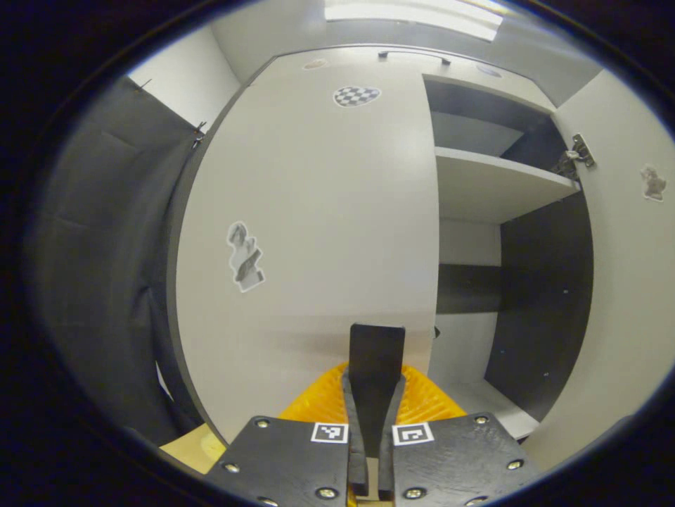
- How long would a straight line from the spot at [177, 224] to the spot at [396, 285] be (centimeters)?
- 23.1 centimeters
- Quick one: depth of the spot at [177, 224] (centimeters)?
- Looks like 19.7 centimeters.
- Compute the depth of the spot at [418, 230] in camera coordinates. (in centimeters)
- Around 15.9 centimeters.
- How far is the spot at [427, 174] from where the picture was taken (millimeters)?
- The camera is 163 millimeters from the spot at [427, 174].
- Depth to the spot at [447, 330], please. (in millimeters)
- Estimated at 405 millimeters.
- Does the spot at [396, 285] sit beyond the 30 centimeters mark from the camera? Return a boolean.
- false
